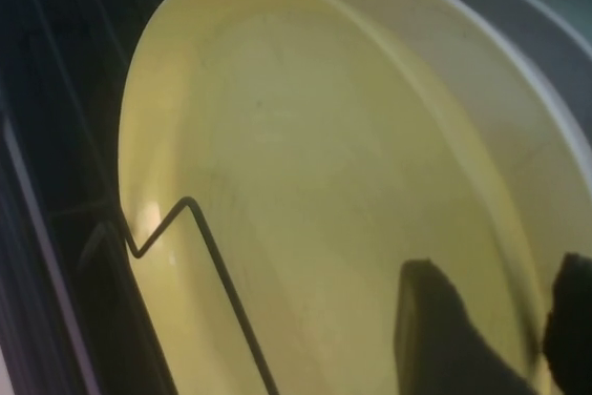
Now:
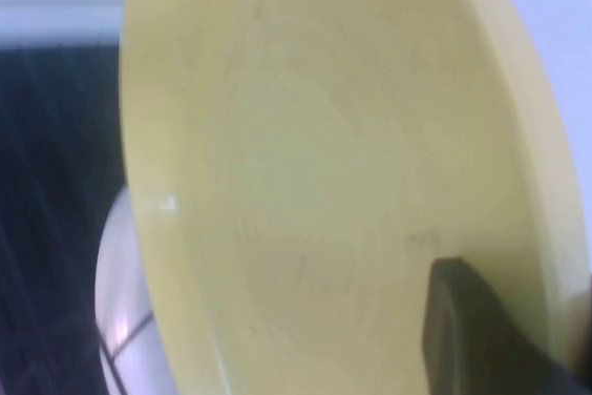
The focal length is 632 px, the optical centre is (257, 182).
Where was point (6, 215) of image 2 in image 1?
[71, 66]
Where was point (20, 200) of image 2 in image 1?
[87, 49]
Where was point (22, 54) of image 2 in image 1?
out of view
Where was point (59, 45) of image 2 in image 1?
out of view
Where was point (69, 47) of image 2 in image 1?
out of view
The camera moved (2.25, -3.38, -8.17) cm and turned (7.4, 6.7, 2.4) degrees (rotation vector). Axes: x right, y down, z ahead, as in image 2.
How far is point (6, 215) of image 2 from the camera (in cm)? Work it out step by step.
Same point in image 1: (71, 66)
Lens distortion: small
With the camera's turn undone = (71, 66) rotated by (-7.4, -6.7, -2.4) degrees = (-12, 155)
Disparity in y = 155 − 215 = -60 px
Pixels from centre = 155 − 182 = -27 px
Depth = (focal length × move down − pixels from centre × move ahead) ÷ disparity = (632 × (-3.38) − (-27) × (-8.17)) ÷ (-60) = (-2136.16 − 220.59) ÷ (-60) = -2356.75 ÷ (-60) = 39.3 cm
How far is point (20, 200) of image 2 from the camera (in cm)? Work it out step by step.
Same point in image 1: (87, 49)
Lens distortion: small
With the camera's turn undone = (87, 49) rotated by (-7.4, -6.7, -2.4) degrees = (5, 138)
Disparity in y = 138 − 200 = -62 px
Pixels from centre = 138 − 182 = -44 px
Depth = (focal length × move down − pixels from centre × move ahead) ÷ disparity = (632 × (-3.38) − (-44) × (-8.17)) ÷ (-62) = (-2136.16 − 359.48) ÷ (-62) = -2495.64 ÷ (-62) = 40.3 cm
